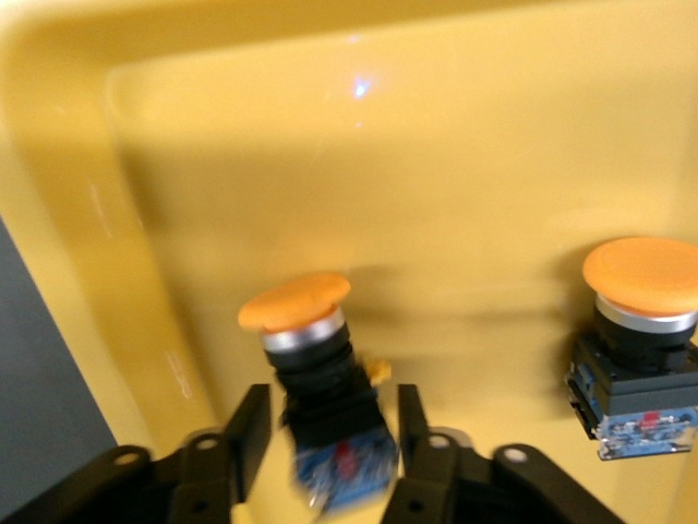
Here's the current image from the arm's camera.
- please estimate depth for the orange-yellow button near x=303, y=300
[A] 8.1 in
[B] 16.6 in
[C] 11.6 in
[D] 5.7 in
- [D] 5.7 in
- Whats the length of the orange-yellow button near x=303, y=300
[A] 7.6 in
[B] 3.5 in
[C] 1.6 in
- [C] 1.6 in
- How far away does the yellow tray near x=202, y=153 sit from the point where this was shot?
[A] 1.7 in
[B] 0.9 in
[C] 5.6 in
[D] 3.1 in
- [C] 5.6 in
